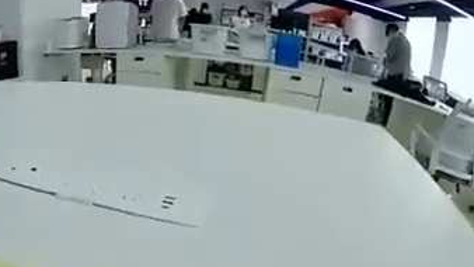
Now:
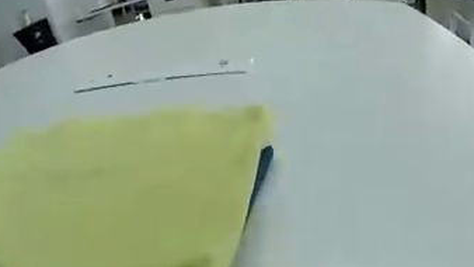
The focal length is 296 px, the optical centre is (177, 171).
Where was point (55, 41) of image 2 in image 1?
[16, 70]
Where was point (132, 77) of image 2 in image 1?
[60, 180]
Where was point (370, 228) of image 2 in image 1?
out of view
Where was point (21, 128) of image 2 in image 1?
out of view
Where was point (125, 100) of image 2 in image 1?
[41, 221]
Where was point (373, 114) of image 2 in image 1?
out of view
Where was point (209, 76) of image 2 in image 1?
[148, 217]
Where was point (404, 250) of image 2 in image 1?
out of view
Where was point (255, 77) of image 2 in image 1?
[204, 239]
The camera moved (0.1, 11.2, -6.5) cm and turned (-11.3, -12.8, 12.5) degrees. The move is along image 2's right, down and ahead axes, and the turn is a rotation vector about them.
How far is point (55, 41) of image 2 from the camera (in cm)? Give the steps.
In image 1: (16, 70)
Lens distortion: too large to triangulate
Depth by eye: about 244.9 cm
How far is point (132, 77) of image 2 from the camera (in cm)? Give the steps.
In image 1: (60, 180)
Lens distortion: too large to triangulate
Depth by eye: about 45.3 cm
